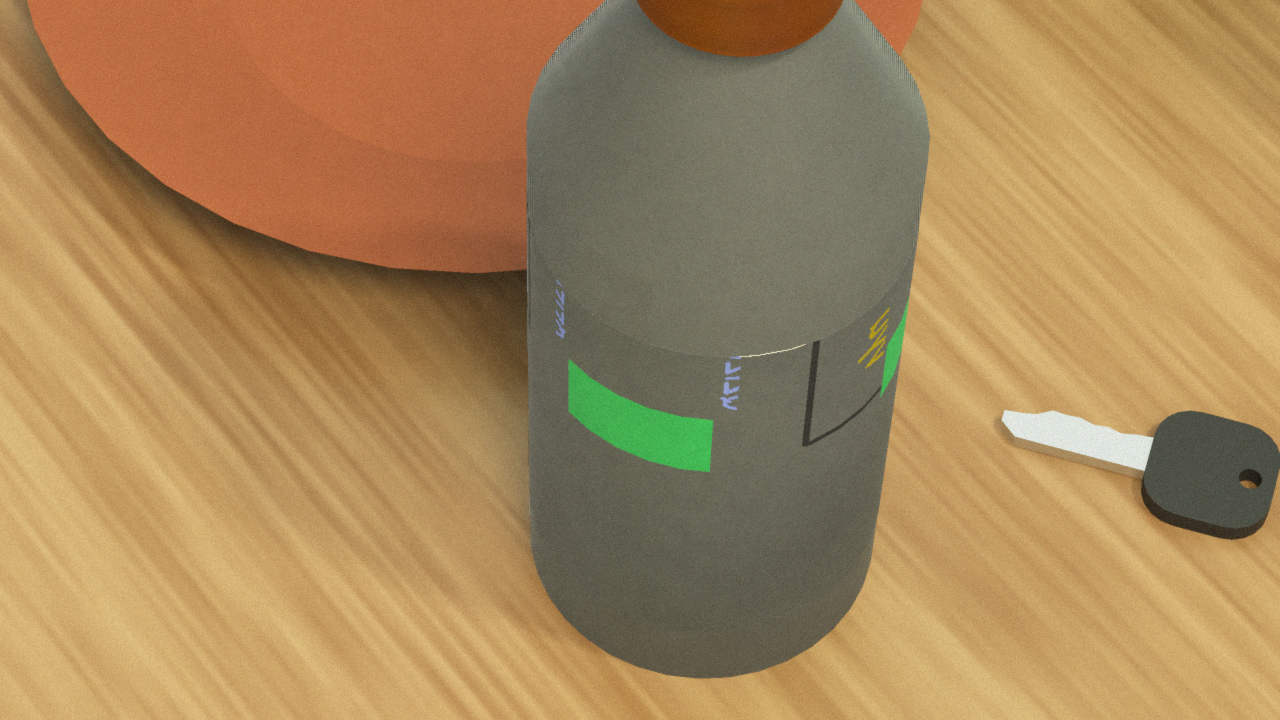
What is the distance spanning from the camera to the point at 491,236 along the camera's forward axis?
612mm

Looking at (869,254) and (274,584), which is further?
(274,584)

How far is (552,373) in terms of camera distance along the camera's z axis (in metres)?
0.53

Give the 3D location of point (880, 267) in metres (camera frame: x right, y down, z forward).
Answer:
(0.035, -0.013, 0.504)

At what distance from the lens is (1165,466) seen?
60.3 cm

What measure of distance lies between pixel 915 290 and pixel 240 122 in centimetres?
12.5

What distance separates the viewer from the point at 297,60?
0.65 m

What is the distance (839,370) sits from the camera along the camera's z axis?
1.699ft

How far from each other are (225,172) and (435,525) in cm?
7.5

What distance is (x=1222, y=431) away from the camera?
60.8 centimetres

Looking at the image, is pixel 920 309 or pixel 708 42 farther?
pixel 920 309

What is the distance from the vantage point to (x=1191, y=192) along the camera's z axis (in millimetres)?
642

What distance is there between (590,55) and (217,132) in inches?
5.94

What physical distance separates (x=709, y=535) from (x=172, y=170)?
0.13 metres

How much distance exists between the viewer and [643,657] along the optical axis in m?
0.58

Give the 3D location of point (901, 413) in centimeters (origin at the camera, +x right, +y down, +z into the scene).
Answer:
(4.6, 0.9, 61.3)

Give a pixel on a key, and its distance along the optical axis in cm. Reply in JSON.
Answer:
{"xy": [1171, 465], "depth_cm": 60.3}
